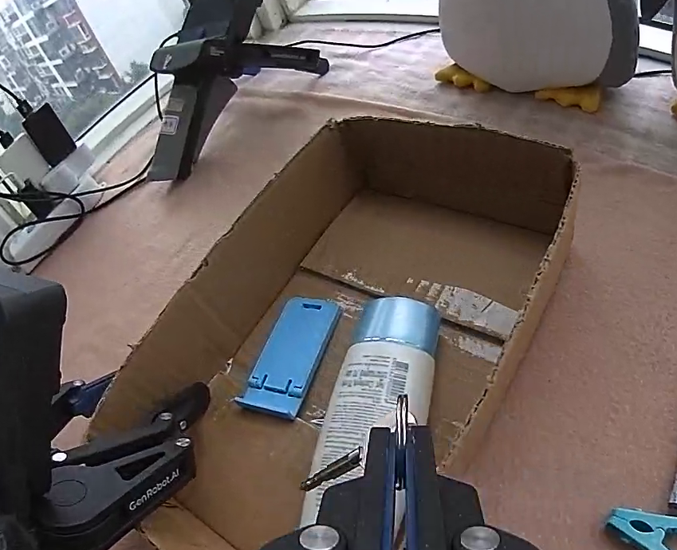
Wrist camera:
**Using depth, how far is the spot at column 431, row 28 from the spot at column 519, row 183?**
About 33.8 centimeters

**What's the distance to the box at column 544, row 269 from the camera position?**
About 19.3 centimeters

